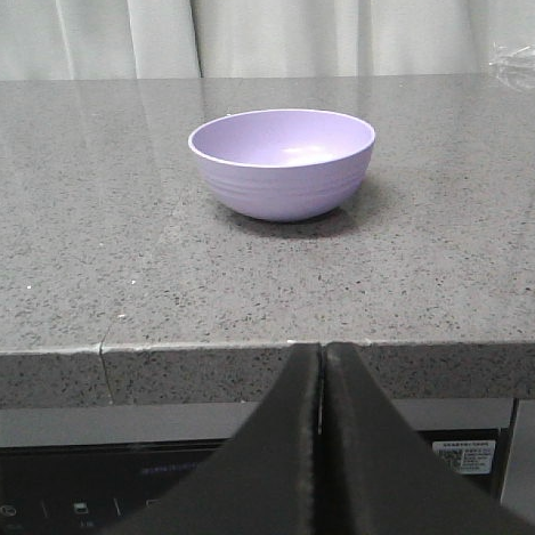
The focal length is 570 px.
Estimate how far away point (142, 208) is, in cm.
44.5
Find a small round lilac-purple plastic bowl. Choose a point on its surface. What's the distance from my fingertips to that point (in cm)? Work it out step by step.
Where the fingertips would meet: pixel (323, 386), depth ≈ 12.0 cm
Small round lilac-purple plastic bowl: pixel (288, 186), depth ≈ 36.2 cm
Forward = object depth − fingertip depth = 36.2 − 12.0 = 24.2 cm
Right of the fingertips ≈ -2.2 cm
Down from the fingertips ≈ -6.7 cm
Total distance = √(forward² + right² + down²) = √(24.2² + (-2.2)² + (-6.7)²) = 25.2 cm
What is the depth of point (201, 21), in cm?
83.5
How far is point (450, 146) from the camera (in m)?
0.560
